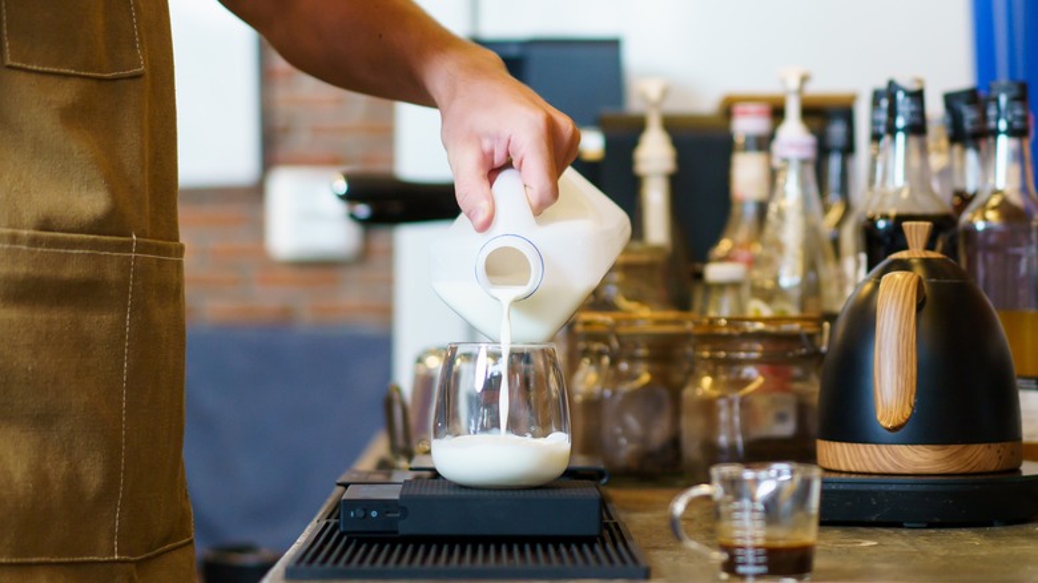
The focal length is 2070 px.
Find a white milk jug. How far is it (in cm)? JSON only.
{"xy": [528, 258], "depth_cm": 139.7}
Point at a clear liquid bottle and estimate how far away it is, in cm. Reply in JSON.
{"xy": [795, 226], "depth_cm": 186.8}
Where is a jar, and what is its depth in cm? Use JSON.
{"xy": [644, 395], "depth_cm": 176.0}
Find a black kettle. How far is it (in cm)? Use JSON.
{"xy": [918, 374], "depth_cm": 140.4}
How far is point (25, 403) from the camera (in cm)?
139.1
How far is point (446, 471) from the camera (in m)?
1.330
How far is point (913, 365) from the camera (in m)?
1.400
